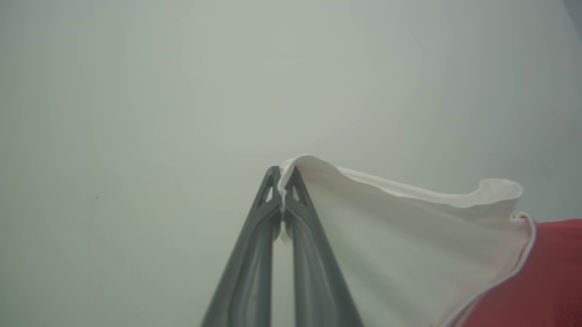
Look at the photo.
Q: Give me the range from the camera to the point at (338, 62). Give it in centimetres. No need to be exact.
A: roughly 48 cm
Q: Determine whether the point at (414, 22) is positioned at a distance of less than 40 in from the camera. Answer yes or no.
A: yes
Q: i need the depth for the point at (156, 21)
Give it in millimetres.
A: roughly 435 mm
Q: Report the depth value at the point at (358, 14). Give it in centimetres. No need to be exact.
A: roughly 49 cm
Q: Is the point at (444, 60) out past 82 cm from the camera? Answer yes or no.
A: no
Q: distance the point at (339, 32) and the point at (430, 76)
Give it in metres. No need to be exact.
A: roughly 0.23 m
